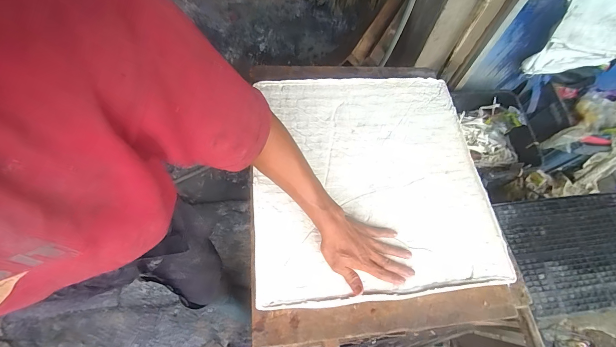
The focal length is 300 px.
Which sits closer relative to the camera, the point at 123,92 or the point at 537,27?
the point at 123,92

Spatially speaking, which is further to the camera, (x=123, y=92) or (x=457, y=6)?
(x=457, y=6)

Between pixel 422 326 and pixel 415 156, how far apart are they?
334 mm

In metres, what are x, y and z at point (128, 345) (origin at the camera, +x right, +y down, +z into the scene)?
(-0.700, 0.671, 1.151)

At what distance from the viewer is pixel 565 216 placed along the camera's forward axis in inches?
45.07

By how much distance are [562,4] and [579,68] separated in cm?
55.3

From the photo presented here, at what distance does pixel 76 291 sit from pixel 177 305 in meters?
0.84

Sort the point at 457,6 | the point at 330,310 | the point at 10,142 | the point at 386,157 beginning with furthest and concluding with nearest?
the point at 457,6 → the point at 386,157 → the point at 330,310 → the point at 10,142

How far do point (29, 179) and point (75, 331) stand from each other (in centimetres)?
137.1

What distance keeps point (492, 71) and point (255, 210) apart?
4.861 feet

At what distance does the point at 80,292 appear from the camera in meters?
0.49

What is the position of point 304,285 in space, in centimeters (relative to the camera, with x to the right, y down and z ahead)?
(-0.6, 19.3, 51.0)

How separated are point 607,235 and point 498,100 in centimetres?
69.8

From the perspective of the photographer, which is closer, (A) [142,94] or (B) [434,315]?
(A) [142,94]

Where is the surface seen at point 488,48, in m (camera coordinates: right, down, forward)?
(0.729, -0.503, 1.193)

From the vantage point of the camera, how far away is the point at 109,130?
7.68 inches

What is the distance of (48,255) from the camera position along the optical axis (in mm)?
250

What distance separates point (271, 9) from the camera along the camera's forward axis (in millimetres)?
2115

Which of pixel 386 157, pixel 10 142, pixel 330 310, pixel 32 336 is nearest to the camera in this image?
pixel 10 142

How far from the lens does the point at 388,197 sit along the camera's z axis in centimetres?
60.0

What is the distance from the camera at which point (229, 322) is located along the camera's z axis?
1181 mm

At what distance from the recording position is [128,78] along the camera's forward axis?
17.6cm

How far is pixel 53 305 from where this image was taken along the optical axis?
122.0cm
